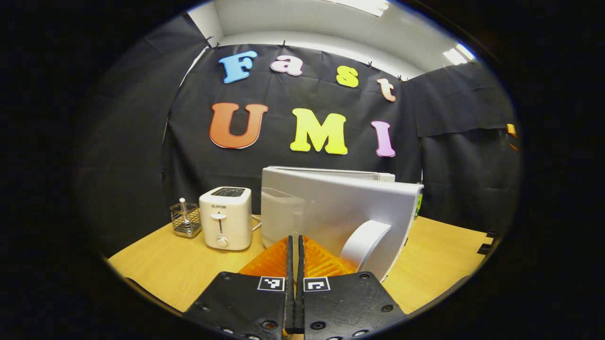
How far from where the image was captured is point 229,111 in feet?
2.27

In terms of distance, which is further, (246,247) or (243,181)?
(243,181)

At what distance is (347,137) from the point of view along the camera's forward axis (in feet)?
2.83

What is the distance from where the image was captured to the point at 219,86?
0.66 m

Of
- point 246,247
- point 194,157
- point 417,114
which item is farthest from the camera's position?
point 417,114

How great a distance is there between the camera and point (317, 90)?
2.733 ft

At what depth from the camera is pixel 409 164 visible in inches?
35.98

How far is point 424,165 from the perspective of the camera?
898mm

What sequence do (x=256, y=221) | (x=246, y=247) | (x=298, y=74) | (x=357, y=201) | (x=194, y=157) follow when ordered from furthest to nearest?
(x=298, y=74), (x=194, y=157), (x=256, y=221), (x=246, y=247), (x=357, y=201)

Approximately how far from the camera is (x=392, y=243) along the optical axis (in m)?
0.10

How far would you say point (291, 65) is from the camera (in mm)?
784

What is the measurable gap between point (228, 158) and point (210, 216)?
0.47 metres

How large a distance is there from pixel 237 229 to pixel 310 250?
264 millimetres

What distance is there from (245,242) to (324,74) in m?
1.14

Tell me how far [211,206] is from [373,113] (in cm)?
109.7

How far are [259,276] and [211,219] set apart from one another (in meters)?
0.28

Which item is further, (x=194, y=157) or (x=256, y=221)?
(x=194, y=157)

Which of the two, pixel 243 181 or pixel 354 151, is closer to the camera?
pixel 243 181

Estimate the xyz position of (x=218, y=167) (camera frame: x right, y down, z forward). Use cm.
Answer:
(-40.3, -2.6, 67.3)

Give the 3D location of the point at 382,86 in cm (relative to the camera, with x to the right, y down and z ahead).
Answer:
(69.0, -82.0, 92.6)

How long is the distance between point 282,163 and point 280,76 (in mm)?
642

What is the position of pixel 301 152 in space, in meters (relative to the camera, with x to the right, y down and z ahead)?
(0.010, -0.125, 0.811)

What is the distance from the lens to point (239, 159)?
71.1 centimetres
